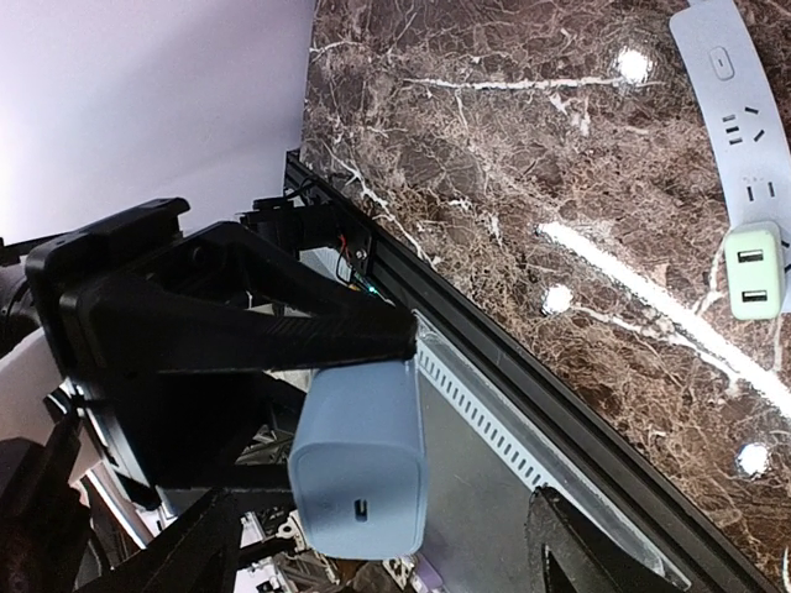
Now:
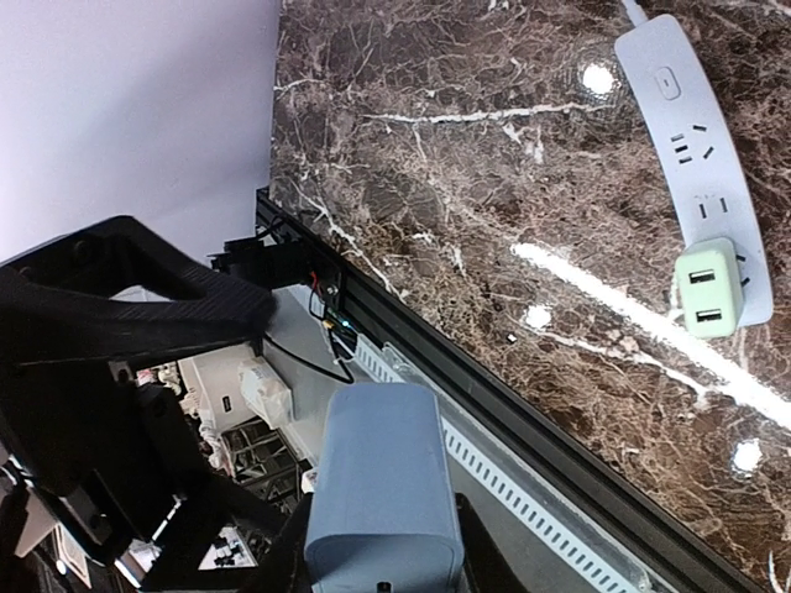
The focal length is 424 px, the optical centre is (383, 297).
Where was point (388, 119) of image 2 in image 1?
[430, 83]
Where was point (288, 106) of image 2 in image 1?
[324, 68]
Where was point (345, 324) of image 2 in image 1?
[371, 289]
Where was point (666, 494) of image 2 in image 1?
[689, 481]
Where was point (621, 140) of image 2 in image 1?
[669, 117]
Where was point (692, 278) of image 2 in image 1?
[741, 257]
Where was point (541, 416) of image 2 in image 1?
[569, 393]
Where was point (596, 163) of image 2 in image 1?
[643, 139]
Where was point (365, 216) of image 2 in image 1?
[399, 181]
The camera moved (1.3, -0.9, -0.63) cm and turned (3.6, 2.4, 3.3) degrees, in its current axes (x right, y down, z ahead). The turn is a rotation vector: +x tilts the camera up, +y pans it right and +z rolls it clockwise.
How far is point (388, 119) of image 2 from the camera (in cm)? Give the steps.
In image 1: (430, 83)
Lens distortion: too large to triangulate
Depth ≈ 40.7 cm
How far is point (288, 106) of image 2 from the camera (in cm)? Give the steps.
In image 1: (324, 68)
Lens distortion: too large to triangulate
Depth ≈ 57.4 cm
